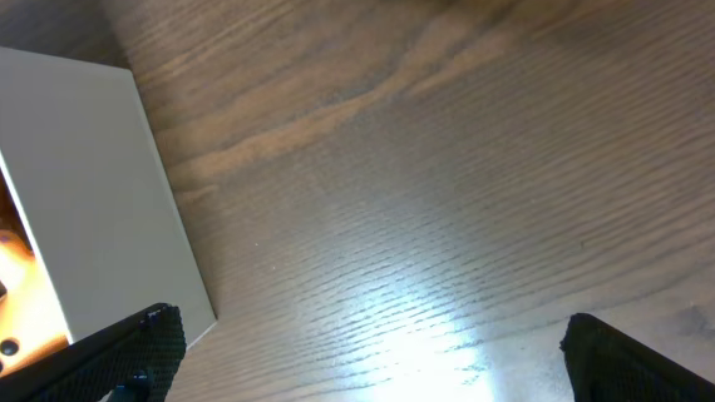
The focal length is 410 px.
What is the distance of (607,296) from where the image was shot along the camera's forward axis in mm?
240

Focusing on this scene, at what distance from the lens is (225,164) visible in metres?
0.271

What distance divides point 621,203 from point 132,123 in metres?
0.303

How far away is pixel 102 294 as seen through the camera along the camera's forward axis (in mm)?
211

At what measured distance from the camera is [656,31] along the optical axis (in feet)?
0.691

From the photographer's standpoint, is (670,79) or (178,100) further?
(178,100)

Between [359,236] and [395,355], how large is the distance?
0.085 m

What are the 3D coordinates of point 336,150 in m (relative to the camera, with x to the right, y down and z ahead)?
(-0.013, -0.032, 0.256)

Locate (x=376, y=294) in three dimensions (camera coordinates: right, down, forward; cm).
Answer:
(1.3, 6.1, 26.8)

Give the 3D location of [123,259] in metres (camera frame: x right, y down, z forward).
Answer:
(-0.130, 0.033, 0.230)

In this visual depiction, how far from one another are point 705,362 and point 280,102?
302 mm

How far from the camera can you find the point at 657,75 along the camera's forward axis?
21.4 cm

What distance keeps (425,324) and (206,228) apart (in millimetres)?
162

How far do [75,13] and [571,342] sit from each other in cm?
33.7

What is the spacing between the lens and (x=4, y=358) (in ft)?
0.813

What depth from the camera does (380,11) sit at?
235 mm

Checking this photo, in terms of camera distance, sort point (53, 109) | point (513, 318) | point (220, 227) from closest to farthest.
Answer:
point (53, 109) < point (513, 318) < point (220, 227)

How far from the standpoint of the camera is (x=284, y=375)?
29.2 cm

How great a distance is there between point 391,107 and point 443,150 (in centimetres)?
4.1

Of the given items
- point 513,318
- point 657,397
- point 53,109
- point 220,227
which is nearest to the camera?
point 657,397

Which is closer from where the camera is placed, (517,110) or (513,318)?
(517,110)

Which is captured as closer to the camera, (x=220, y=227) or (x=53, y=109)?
(x=53, y=109)

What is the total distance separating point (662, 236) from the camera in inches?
8.99
